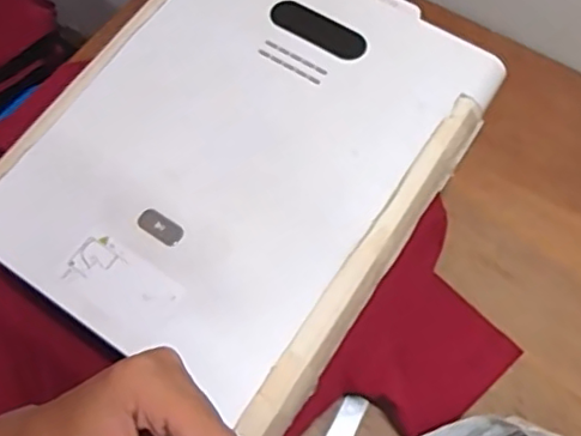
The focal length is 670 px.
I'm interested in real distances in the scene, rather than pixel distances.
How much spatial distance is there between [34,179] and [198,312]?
23.0 centimetres

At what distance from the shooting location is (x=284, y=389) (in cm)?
62.7

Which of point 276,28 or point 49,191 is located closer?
point 49,191

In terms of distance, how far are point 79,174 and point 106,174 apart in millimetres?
29

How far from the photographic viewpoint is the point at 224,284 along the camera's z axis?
65.5cm

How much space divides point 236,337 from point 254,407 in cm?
6.5

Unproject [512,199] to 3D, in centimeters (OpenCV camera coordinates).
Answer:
(29.1, -2.7, 92.6)

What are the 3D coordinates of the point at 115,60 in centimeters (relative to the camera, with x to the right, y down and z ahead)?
(-20.2, -18.2, 74.8)

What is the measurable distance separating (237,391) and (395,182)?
26.5 centimetres

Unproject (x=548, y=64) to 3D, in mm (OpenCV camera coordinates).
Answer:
(377, -229, 1023)

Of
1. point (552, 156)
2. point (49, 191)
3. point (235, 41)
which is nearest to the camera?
point (49, 191)

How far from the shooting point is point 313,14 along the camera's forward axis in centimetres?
78.7

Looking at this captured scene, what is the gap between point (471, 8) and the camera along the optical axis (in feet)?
3.470

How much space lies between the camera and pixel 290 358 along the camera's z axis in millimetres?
631

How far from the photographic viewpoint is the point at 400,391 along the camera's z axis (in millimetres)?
752

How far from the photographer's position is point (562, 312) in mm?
857

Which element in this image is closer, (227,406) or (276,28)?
(227,406)

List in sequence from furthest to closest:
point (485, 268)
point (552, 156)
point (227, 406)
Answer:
point (552, 156)
point (485, 268)
point (227, 406)

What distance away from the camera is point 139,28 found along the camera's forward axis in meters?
0.771

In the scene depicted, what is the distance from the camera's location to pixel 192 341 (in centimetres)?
63.1

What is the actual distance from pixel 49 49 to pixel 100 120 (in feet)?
1.787

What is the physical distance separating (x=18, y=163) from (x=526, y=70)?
0.728 m
